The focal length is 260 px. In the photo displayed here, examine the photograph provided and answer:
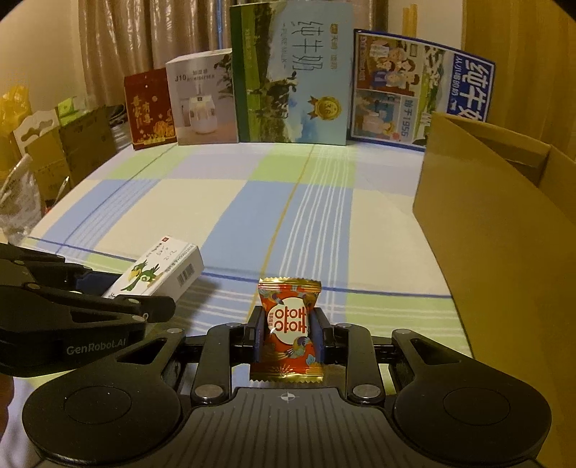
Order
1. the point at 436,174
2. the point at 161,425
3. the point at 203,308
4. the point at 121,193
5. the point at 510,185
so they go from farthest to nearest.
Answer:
the point at 121,193 → the point at 436,174 → the point at 203,308 → the point at 510,185 → the point at 161,425

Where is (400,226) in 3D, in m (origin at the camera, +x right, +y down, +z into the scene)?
(0.128, -0.025, 0.285)

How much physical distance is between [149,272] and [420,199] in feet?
0.923

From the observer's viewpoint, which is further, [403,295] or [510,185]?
[403,295]

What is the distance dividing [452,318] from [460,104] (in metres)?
0.418

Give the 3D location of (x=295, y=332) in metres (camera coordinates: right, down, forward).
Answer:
(0.004, 0.042, 0.132)

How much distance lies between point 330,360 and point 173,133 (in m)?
0.554

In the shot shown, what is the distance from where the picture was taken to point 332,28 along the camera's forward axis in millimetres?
320

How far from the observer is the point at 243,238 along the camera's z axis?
276 millimetres

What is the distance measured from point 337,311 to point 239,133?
1.298ft

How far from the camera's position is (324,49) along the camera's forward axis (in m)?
0.348

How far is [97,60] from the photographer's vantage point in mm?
1091

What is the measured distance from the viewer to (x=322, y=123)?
1.445ft

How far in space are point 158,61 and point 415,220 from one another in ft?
4.977

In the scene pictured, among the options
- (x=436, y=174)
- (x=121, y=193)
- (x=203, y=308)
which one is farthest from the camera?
(x=121, y=193)

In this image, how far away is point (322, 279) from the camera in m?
0.233

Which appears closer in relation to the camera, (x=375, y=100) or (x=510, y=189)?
(x=510, y=189)

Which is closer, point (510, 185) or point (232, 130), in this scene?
point (510, 185)

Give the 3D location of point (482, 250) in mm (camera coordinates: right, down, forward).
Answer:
(144, 1, 160)

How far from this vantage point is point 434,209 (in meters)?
0.244

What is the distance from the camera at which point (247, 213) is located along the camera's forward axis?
309 mm

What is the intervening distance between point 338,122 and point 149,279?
15.89 inches

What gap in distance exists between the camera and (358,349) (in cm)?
7.9
